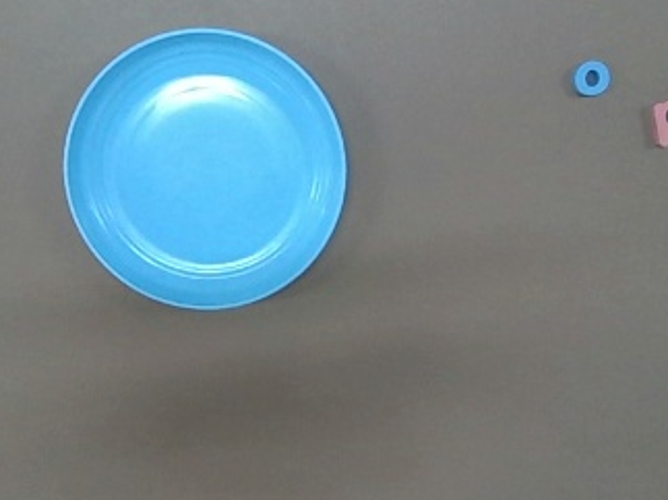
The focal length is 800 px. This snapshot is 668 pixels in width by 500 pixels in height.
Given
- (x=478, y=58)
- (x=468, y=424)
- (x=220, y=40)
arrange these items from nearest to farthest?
(x=220, y=40)
(x=478, y=58)
(x=468, y=424)

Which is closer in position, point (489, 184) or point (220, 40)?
point (220, 40)

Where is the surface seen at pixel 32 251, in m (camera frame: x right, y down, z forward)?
(-0.223, 0.001, 0.577)

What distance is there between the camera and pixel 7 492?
0.610 metres

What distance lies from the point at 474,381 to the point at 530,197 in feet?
0.480

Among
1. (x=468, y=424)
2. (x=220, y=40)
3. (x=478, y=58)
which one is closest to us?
(x=220, y=40)

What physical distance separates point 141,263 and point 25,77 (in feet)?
0.511

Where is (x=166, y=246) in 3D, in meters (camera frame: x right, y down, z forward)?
(-0.123, -0.002, 0.577)

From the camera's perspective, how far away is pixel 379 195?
0.592 meters

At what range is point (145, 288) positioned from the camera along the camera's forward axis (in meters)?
0.570

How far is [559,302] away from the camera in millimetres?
620

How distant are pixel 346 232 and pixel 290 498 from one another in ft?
0.711

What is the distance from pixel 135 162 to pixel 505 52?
276mm

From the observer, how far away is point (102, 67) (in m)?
0.557

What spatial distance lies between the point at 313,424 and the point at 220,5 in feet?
1.050

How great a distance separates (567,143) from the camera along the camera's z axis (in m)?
0.598

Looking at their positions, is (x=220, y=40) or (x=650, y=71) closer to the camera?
(x=220, y=40)

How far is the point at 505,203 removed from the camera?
0.602m

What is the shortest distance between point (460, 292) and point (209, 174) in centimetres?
20.6

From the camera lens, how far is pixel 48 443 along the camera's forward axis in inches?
23.83

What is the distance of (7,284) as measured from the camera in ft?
1.902

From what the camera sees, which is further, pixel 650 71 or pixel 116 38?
pixel 650 71

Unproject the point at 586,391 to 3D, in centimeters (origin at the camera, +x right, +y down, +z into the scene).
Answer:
(19.4, 11.0, 63.6)
